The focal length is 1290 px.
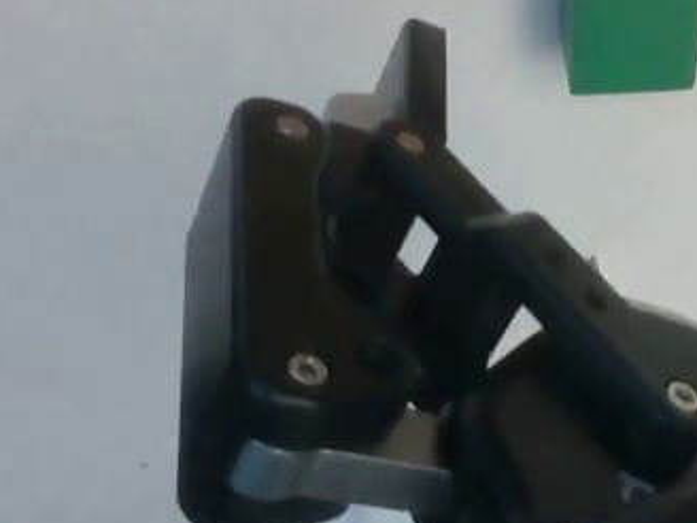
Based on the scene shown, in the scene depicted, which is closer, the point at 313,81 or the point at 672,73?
the point at 672,73

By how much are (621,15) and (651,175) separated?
13.0 cm

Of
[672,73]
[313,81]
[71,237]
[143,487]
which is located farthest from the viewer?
[143,487]

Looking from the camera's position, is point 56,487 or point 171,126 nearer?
point 171,126

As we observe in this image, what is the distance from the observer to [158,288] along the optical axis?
0.648 meters

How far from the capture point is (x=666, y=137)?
57.4 cm

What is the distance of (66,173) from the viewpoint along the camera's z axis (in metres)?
0.602

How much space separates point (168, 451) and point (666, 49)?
38.2 centimetres

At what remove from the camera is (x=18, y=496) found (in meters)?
0.766

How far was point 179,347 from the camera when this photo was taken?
676 millimetres

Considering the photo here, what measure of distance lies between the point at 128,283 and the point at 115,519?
7.79 inches

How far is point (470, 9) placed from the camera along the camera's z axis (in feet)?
1.751

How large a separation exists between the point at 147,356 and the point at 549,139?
0.799 feet

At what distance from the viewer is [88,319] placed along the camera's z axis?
665 millimetres

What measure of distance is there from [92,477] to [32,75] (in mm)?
274

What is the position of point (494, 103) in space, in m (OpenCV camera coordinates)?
(0.063, -0.069, 0.564)

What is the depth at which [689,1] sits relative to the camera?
46.9 cm

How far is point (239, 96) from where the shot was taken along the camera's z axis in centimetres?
56.8

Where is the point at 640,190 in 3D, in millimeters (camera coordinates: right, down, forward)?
(136, -34, 595)

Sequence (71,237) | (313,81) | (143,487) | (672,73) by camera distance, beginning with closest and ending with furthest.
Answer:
(672,73), (313,81), (71,237), (143,487)

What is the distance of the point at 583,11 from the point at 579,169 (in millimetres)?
125

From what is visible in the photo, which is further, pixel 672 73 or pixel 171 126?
pixel 171 126

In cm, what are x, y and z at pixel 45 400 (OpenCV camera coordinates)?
(-16.0, 7.5, 70.9)
